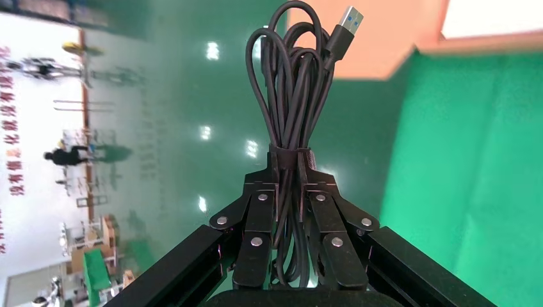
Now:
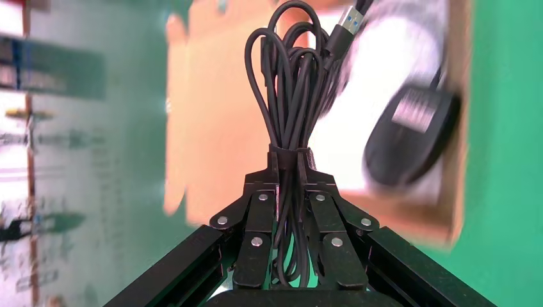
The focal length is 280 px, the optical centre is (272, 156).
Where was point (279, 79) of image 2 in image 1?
moved
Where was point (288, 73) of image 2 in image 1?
moved
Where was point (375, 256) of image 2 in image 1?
on the gripper
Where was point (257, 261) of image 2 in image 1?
on the gripper
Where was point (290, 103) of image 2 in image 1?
moved
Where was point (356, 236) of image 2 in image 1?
on the gripper
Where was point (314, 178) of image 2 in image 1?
on the gripper
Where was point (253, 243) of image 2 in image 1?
on the gripper
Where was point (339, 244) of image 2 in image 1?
on the gripper
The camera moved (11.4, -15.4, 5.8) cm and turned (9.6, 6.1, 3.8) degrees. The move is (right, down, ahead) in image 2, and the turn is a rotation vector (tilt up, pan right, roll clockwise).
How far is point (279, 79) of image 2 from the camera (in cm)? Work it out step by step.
In image 1: it moved, so can't triangulate
Depth ≈ 15.5 cm
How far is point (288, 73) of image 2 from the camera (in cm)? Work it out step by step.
In image 1: it moved, so can't triangulate
Depth ≈ 15.1 cm
